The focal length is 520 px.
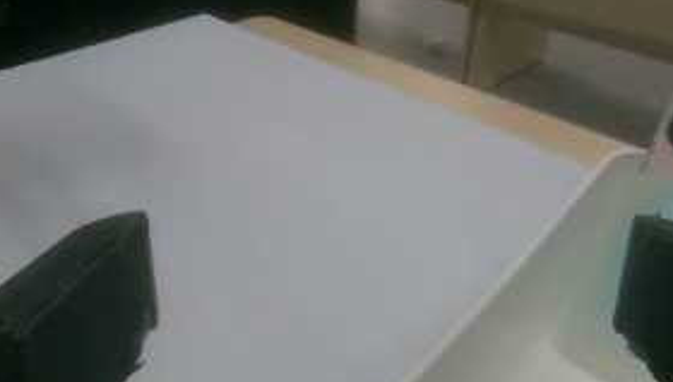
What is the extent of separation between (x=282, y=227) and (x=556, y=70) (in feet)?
7.044

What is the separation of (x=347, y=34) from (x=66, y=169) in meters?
1.336

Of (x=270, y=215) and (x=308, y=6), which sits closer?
(x=270, y=215)

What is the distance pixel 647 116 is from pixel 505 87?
0.512 m

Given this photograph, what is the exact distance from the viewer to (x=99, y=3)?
1224 mm

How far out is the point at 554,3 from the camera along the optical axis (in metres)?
1.610

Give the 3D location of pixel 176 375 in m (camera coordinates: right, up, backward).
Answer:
(-0.079, -0.092, -0.256)

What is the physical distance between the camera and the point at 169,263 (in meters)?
0.320

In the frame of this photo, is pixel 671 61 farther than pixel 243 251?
Yes

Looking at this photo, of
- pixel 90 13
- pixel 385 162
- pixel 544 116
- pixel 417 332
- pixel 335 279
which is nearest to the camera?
pixel 417 332

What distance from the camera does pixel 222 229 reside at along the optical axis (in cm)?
34.7

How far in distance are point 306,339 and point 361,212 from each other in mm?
113

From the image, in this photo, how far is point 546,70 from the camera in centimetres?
218.0

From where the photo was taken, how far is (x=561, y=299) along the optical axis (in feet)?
0.864

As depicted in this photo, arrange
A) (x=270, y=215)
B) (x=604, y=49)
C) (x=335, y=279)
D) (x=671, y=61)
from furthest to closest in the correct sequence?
(x=604, y=49) > (x=671, y=61) > (x=270, y=215) > (x=335, y=279)

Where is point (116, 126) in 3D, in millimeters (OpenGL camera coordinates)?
(-192, 56, -455)

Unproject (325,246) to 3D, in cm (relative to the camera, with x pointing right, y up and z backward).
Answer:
(-0.7, -3.5, -33.3)

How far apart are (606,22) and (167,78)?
1447mm

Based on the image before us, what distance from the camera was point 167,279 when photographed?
1.015 feet

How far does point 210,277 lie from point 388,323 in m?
0.109

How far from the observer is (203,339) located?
274 millimetres

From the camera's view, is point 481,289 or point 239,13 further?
point 239,13

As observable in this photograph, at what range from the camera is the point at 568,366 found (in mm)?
262
